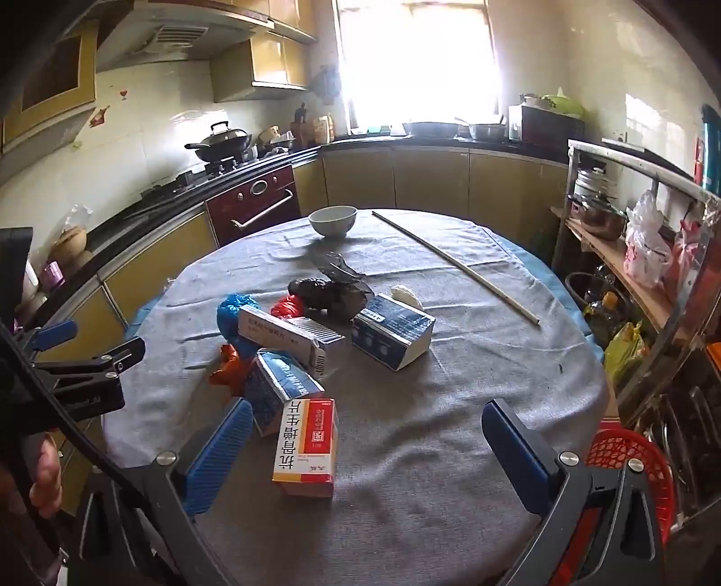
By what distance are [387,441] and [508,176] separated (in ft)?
4.992

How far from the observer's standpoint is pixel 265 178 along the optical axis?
3.255 feet

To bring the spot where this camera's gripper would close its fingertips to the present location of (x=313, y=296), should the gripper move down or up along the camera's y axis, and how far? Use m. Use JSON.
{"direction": "up", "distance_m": 0.067}

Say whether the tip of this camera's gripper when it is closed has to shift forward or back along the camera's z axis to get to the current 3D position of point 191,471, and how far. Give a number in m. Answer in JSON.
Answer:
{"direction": "back", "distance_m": 0.069}

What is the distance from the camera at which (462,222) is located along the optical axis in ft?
2.169

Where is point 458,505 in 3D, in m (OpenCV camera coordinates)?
(0.081, 0.161, 0.189)

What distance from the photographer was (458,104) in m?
1.507

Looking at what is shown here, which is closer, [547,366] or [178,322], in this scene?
[547,366]

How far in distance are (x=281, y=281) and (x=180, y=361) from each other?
23.6 cm

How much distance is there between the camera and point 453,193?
1.380 m

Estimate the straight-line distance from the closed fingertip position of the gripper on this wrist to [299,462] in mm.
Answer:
113

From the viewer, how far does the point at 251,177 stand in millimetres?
915

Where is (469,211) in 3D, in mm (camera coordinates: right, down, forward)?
(597, -603, 1413)

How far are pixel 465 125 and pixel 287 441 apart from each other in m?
1.880

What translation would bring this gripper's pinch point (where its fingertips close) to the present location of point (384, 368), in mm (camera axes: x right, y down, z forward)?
(22, 23, 194)

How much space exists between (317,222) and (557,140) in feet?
5.231

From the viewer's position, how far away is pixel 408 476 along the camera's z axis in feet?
0.716

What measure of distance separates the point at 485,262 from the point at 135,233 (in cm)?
82.7

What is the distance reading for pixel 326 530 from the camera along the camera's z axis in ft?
0.601

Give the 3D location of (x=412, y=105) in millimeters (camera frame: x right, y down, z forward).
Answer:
(360, -1580, 1593)

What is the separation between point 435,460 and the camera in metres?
0.226

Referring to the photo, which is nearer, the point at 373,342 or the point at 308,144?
the point at 373,342

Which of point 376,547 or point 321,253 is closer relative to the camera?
point 376,547

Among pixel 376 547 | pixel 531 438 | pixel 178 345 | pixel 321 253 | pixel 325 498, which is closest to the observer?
pixel 531 438

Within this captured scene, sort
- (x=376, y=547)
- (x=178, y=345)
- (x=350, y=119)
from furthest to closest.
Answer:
(x=350, y=119) > (x=178, y=345) > (x=376, y=547)

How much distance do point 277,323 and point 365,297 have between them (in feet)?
0.435

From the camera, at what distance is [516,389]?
0.896ft
